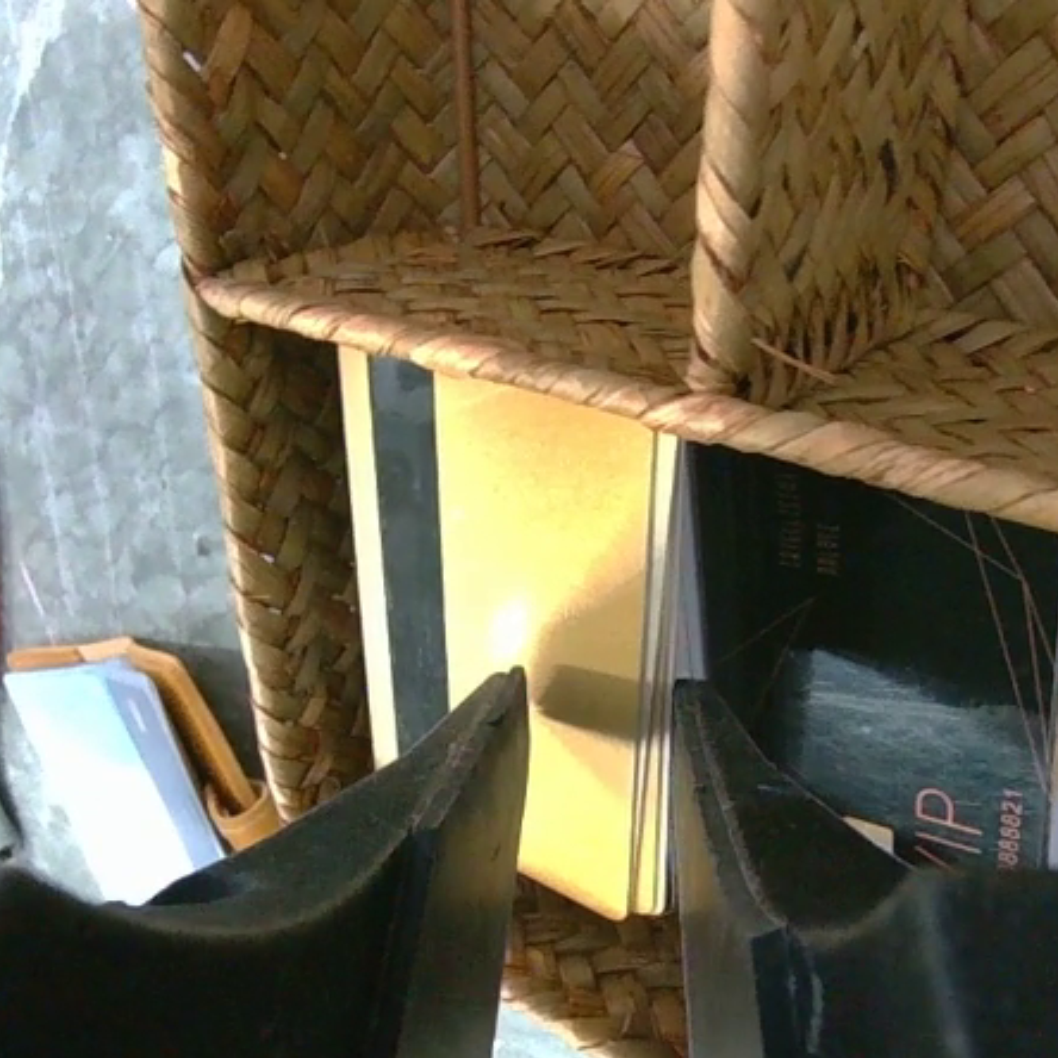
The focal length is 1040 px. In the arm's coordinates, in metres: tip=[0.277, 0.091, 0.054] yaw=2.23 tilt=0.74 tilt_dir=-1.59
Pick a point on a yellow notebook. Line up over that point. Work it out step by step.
Yellow notebook: pixel (530, 584)
Spot straight below the gripper: (596, 697)
Offset right in the picture ≈ -0.011 m
Offset up in the picture ≈ 0.016 m
Picture right, in the arm's axes = (cos(yaw), sin(yaw)) = (cos(2.23), sin(2.23)) = (-0.612, 0.790)
Picture up, in the arm's axes = (-sin(yaw), cos(yaw)) = (-0.790, -0.612)
Move = offset right × picture right + offset up × picture up = -0.011 × (-0.612, 0.790) + 0.016 × (-0.790, -0.612) = (-0.006, -0.018) m
Goal = tip + move = (0.277, 0.091) + (-0.006, -0.018) = (0.271, 0.073) m
Distance to move = √((-0.006)² + (-0.018)²) = 0.019 m
Lined up already (within 0.02 m)? 0.019 < 0.02, so yes
